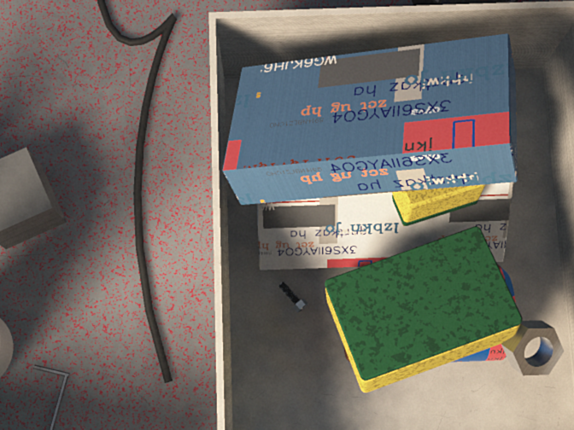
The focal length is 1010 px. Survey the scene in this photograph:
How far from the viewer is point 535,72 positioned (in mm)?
800

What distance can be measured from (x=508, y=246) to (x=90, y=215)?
321 millimetres

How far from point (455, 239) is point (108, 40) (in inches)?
13.01

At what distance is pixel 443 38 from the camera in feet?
2.407

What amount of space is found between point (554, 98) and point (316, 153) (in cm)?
23.9

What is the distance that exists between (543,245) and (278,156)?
250mm

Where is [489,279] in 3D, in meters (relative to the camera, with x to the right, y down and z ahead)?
(0.129, 0.041, 0.648)

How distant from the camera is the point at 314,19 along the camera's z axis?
691 millimetres

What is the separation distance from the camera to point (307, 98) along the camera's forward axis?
65.5 cm

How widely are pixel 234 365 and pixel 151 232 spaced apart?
0.394ft

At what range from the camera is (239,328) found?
0.754 m

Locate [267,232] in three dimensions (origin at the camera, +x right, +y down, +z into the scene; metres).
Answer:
(-0.014, 0.012, 0.719)

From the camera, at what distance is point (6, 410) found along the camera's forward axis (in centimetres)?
74.2

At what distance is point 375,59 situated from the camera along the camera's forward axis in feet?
2.160

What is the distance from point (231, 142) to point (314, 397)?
0.692 ft

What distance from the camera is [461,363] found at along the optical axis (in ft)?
2.461

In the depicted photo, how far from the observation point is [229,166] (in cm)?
63.9

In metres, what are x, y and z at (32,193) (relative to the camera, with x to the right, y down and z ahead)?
(-0.184, -0.016, 0.727)
